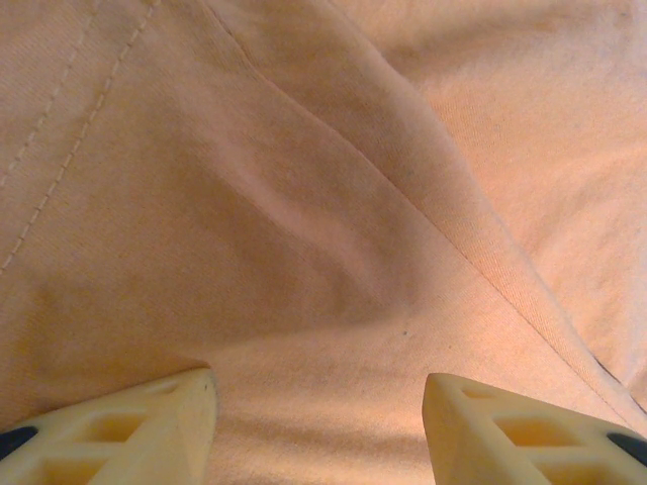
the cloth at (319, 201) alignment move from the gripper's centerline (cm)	left by 0.0, up by 3.7
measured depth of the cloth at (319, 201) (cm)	10.3
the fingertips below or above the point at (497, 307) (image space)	below
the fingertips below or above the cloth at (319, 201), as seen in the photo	below
